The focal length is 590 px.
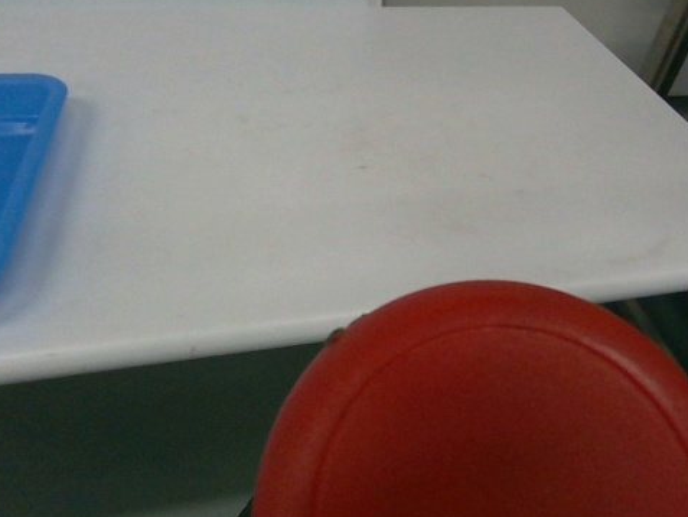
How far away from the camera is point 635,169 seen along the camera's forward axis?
0.51 metres

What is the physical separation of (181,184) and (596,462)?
431 millimetres

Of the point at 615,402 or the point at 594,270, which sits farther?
the point at 594,270

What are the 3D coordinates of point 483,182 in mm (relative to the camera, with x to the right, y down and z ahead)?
(118, -63, 484)

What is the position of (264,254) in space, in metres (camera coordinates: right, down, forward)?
(-0.054, -0.002, 0.412)

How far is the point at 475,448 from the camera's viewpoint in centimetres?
7.2

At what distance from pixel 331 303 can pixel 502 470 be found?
0.32 m

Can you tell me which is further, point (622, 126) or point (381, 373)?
point (622, 126)

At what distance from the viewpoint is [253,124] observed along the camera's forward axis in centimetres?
52.5

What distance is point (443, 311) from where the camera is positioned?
8.0 centimetres

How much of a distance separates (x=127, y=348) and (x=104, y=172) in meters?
0.17

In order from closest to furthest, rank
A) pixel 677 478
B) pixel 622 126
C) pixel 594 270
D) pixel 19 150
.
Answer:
1. pixel 677 478
2. pixel 594 270
3. pixel 19 150
4. pixel 622 126

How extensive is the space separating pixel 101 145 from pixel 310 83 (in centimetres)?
20.6

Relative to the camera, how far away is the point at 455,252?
16.72 inches

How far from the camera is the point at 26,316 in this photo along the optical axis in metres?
0.36

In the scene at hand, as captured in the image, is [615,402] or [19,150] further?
[19,150]

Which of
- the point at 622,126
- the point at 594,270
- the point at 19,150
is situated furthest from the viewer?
the point at 622,126

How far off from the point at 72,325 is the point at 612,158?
1.500 ft

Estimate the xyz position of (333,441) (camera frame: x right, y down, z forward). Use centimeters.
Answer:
(-0.1, 2.2, 7.1)

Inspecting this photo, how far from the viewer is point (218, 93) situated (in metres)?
0.56

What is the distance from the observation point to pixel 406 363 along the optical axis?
3.01 inches

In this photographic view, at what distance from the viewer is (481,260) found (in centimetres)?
42.0

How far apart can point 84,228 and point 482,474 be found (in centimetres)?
40.5
